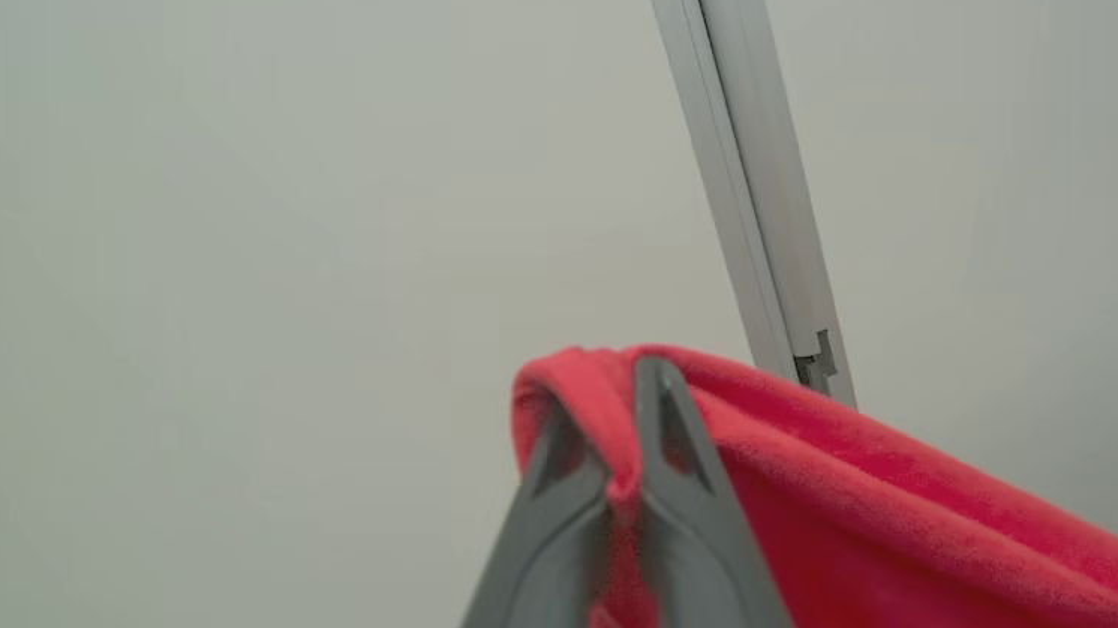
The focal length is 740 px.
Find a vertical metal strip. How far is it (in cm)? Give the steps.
Position in the image: (733, 144)
Endpoints: (686, 122), (787, 94)
Size in the image = √((787 − 686)² + (122 − 94)²) = 105 px
Physical size ≈ 6.6 cm
Distance from the camera = focal length × physical size ÷ size in the image = 740 × 6.6 ÷ 105 = 46.5 cm
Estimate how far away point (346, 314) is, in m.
0.400
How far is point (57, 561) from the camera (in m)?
0.382
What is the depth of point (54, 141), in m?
0.352
